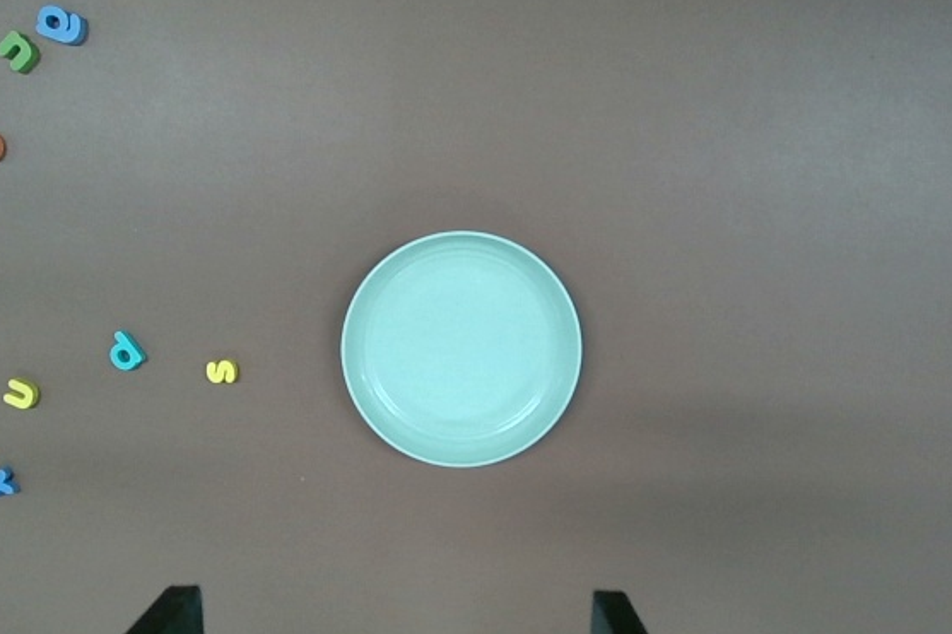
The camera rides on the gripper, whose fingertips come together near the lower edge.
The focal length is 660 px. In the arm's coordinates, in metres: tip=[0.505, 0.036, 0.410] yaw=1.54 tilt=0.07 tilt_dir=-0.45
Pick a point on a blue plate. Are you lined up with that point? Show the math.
Blue plate: pixel (460, 344)
Where the gripper would land: (443, 349)
Gap right in the image ≈ 0.015 m
Gap up in the image ≈ 0.004 m
Image right, in the arm's axes = (cos(yaw), sin(yaw)) = (cos(1.54), sin(1.54)) = (0.031, 1.000)
Image up, in the arm's axes = (-sin(yaw), cos(yaw)) = (-1.000, 0.031)
Move = gap right * image right + gap up * image up = 0.015 * (0.031, 1.000) + 0.004 * (-1.000, 0.031) = (-0.004, 0.015) m
New position = tip + move = (0.505, 0.036) + (-0.004, 0.015) = (0.501, 0.051) m
Distance to move = sqrt((-0.004)^2 + 0.015^2) = 0.016 m
Lined up (within 0.02 m)? 0.016 < 0.02, so yes
